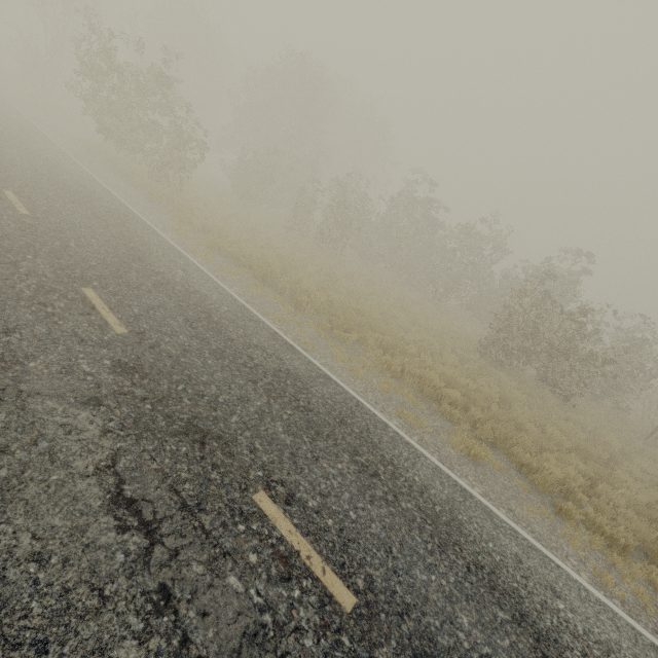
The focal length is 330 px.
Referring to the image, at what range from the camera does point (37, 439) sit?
11.0 ft

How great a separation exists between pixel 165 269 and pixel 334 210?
1369 cm

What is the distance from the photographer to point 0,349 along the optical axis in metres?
4.11

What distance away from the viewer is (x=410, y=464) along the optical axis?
5879mm

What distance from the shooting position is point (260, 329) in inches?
312

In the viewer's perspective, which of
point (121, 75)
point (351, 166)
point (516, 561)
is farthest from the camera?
point (351, 166)

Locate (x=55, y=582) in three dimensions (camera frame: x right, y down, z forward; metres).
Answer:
(-2.10, 1.94, 2.52)

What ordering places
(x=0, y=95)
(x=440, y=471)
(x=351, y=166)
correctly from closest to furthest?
(x=440, y=471) → (x=0, y=95) → (x=351, y=166)

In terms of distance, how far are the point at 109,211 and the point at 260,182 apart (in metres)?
16.9

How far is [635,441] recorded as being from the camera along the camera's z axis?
1464cm

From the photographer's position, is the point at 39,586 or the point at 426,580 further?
the point at 426,580

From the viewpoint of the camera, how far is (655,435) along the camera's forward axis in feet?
56.5

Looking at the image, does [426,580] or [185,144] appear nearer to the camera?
[426,580]

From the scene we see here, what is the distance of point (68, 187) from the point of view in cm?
1054

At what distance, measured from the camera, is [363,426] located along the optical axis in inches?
246

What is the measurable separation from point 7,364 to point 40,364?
0.98 feet

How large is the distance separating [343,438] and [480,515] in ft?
8.58

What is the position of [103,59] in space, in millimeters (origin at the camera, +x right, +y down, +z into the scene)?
(-9684, -11581, 14117)

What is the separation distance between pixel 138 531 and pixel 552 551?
21.8 ft

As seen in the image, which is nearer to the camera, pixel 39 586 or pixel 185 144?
pixel 39 586

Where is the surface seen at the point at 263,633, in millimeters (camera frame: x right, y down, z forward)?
(-553, 2582, 2787)

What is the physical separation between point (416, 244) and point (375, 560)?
22.8 meters
